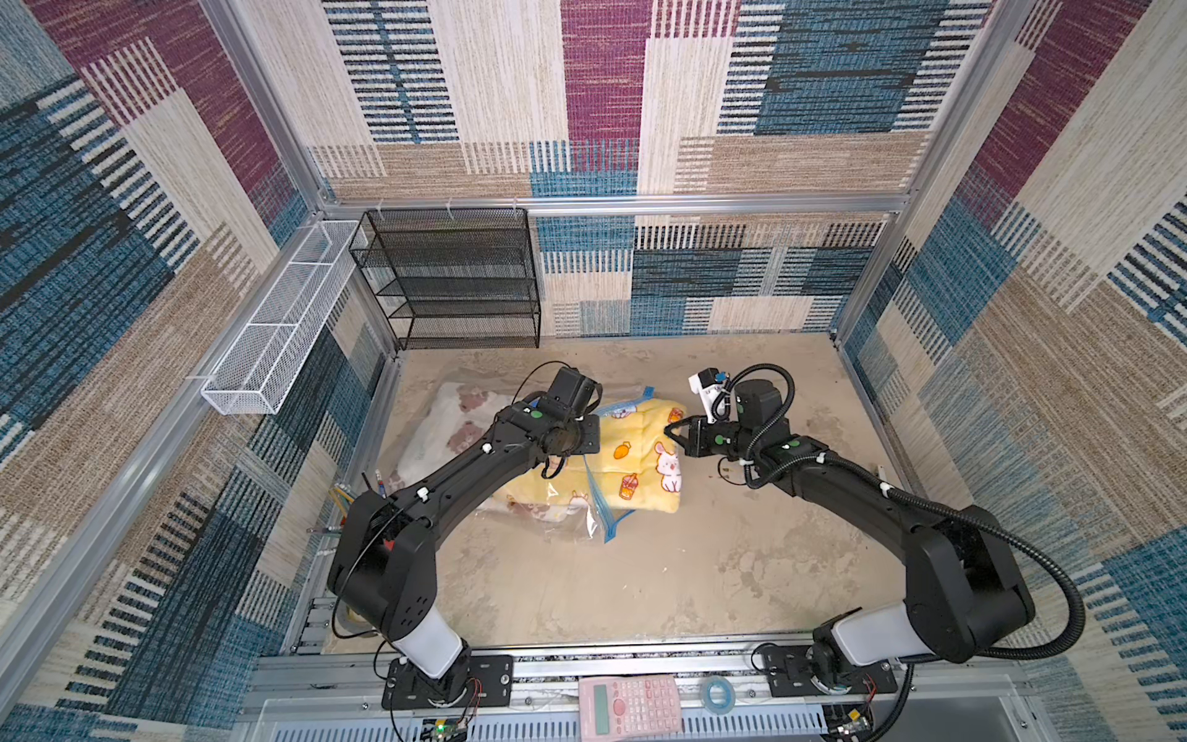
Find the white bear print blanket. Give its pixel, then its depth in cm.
(459, 410), 103.9 cm
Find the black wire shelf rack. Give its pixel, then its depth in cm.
(441, 281), 112.5 cm
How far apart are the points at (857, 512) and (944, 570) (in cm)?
11.2
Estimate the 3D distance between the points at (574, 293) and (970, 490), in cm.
89.5
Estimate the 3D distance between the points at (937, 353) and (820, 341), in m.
0.335
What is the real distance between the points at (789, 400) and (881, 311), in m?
0.590
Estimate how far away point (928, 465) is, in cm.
94.9
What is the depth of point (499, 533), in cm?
90.6
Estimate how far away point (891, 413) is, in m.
1.072
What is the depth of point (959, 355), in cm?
85.9
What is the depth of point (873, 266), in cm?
107.0
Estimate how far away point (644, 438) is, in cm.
85.9
